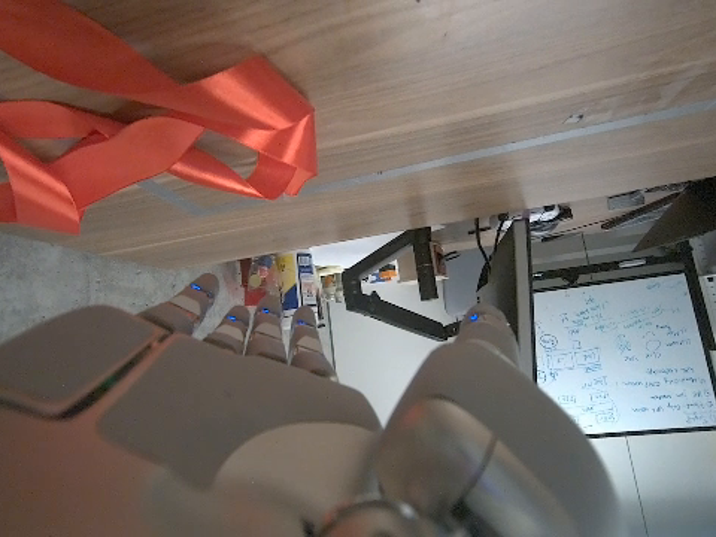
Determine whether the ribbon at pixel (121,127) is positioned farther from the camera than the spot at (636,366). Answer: Nope.
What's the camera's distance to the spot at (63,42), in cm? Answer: Its depth is about 15.6 cm.
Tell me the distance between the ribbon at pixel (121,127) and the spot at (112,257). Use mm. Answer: Roughly 389 mm.
